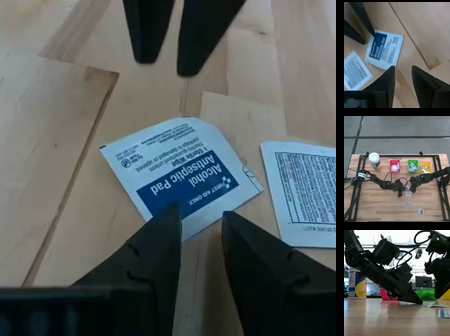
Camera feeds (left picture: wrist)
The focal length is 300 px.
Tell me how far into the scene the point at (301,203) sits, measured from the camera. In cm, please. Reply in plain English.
Looking through the camera, the point at (301,203) is about 11.5 centimetres away.

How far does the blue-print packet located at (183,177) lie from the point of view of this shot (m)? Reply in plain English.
The distance between the lens and the blue-print packet located at (183,177) is 0.116 metres.

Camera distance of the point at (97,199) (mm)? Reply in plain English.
The camera is separated from the point at (97,199) by 106 millimetres.

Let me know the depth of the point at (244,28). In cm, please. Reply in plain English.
Along the camera's viewing axis, the point at (244,28) is 18.2 centimetres out.

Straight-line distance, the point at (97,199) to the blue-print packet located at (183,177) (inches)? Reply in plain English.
A string stretched from the point at (97,199) to the blue-print packet located at (183,177) would measure 1.3 inches.

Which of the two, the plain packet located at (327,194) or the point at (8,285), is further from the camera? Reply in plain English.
Between the plain packet located at (327,194) and the point at (8,285), the greater distance from the camera belongs to the plain packet located at (327,194).

